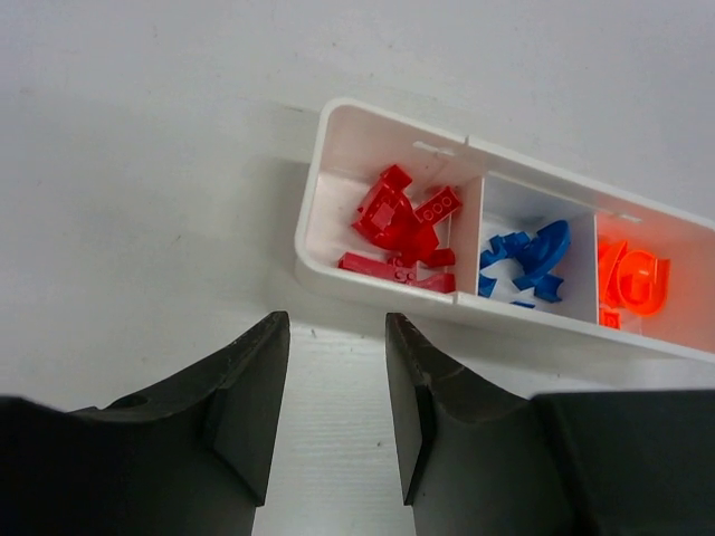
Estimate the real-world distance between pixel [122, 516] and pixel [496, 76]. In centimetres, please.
38.3 centimetres

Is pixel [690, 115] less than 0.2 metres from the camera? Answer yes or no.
no

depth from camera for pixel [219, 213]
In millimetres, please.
254 millimetres

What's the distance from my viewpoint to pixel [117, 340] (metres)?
0.221 metres

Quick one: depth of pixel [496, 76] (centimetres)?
35.3 centimetres

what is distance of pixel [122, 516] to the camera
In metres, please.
0.050 metres

